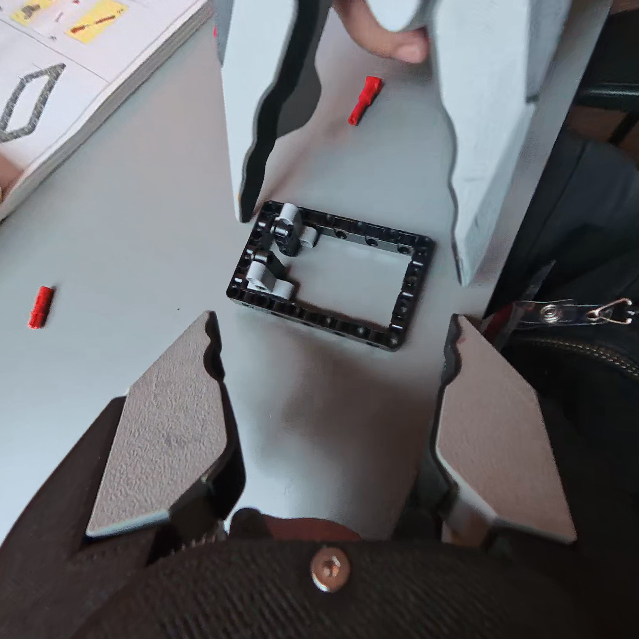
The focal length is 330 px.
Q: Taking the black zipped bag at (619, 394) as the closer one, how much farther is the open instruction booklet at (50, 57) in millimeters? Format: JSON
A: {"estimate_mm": 127}
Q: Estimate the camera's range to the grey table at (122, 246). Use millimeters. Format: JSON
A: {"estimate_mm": 194}
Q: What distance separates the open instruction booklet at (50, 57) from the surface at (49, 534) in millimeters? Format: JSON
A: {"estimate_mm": 324}
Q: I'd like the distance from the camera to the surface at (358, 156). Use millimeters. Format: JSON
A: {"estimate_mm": 187}
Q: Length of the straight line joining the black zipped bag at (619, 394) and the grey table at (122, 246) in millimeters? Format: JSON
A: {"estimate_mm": 252}
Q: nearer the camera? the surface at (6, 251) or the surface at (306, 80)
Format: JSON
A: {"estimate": "surface at (306, 80)"}
